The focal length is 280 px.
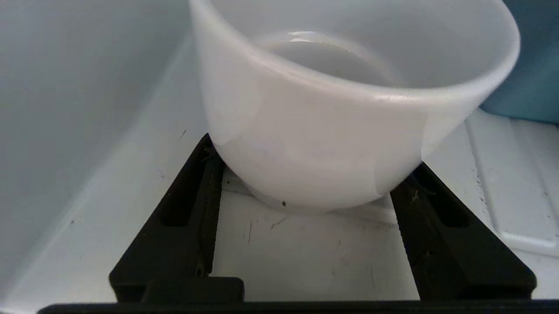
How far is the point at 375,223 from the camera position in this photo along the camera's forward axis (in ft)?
0.40

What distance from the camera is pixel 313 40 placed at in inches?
5.19

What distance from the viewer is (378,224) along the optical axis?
0.12 m

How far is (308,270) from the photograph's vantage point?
113 mm

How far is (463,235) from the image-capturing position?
77 mm

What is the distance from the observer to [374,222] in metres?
0.12
